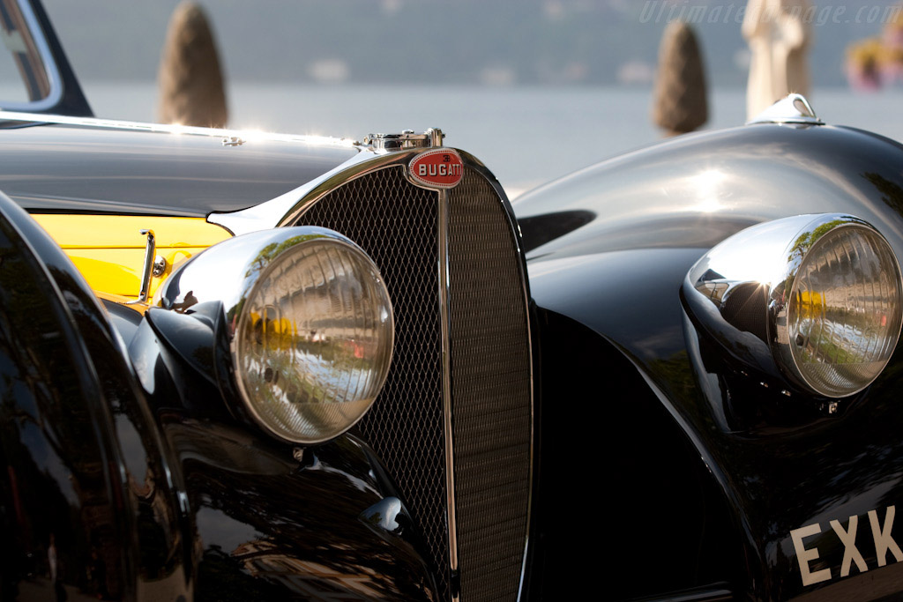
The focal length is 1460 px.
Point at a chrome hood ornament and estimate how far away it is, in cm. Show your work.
Location: (788, 112)
Edge pixels: (747, 122), (814, 110)
Apparent size = √((814 − 747)² + (122 − 110)²) = 68 px
Physical size ≈ 13.1 cm
Distance = focal length × physical size / apparent size = 1460 × 13.1 / 68 = 281.3 cm
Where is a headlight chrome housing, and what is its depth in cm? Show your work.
Location: (297, 327)
Edge pixels: (234, 238), (362, 415)
Apparent size = √((362 − 234)² + (415 − 238)²) = 218 px
Physical size ≈ 25.6 cm
Distance = focal length × physical size / apparent size = 1460 × 25.6 / 218 = 171.4 cm
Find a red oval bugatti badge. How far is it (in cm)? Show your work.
Location: (437, 167)
Edge pixels: (410, 168), (463, 167)
Apparent size = √((463 − 410)² + (168 − 167)²) = 53 px
Physical size ≈ 7.5 cm
Distance = focal length × physical size / apparent size = 1460 × 7.5 / 53 = 206.6 cm
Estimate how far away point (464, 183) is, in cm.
210.1
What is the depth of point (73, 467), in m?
1.550
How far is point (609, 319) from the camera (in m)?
2.331
